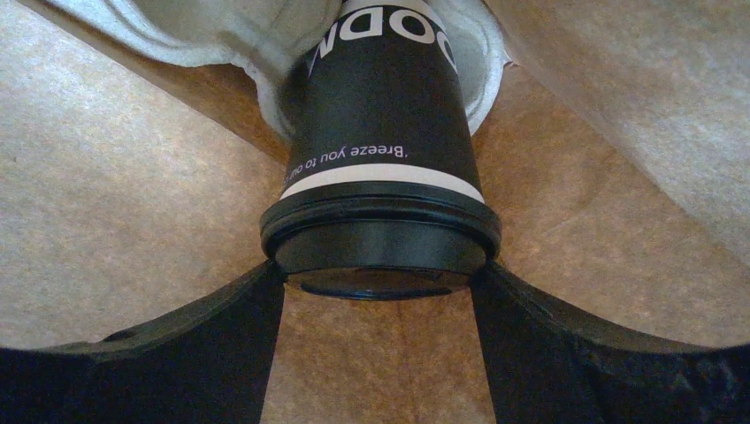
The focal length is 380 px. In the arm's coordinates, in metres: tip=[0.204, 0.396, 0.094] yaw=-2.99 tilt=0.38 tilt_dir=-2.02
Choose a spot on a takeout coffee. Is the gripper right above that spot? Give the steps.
Takeout coffee: at (380, 132)
Going straight down, the gripper lands at: (376, 263)
Gap right in the picture ≈ 0.002 m
Gap up in the picture ≈ 0.053 m
Picture right, in the arm's axes = (cos(yaw), sin(yaw)) = (cos(-2.99), sin(-2.99)) = (-0.989, -0.151)
Picture up, in the arm's axes = (-sin(yaw), cos(yaw)) = (0.151, -0.989)
Move = gap right * picture right + gap up * picture up = 0.002 * (-0.989, -0.151) + 0.053 * (0.151, -0.989) = (0.006, -0.053) m
New position = tip + move = (0.204, 0.396) + (0.006, -0.053) = (0.210, 0.343) m
Length of the move = sqrt(0.006^2 + (-0.053)^2) = 0.053 m
Lined up (within 0.02 m)? 0.053 >= 0.02, so no
